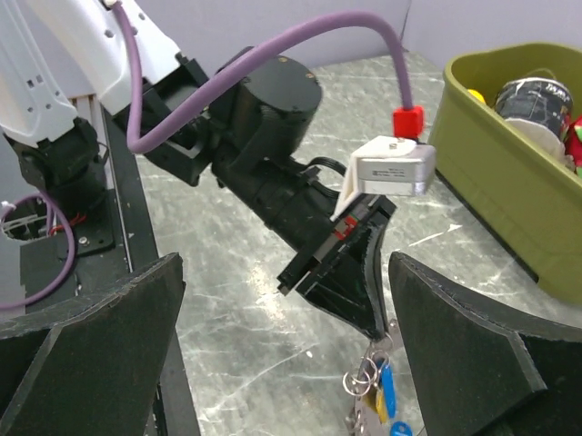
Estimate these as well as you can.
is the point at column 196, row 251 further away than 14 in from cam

yes

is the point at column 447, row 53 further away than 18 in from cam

yes

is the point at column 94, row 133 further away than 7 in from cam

yes

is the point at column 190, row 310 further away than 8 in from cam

yes

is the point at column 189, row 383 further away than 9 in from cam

yes

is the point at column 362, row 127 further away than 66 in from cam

no

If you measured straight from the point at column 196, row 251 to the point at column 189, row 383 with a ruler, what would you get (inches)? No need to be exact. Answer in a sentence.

The point at column 196, row 251 and the point at column 189, row 383 sit about 7 in from each other.

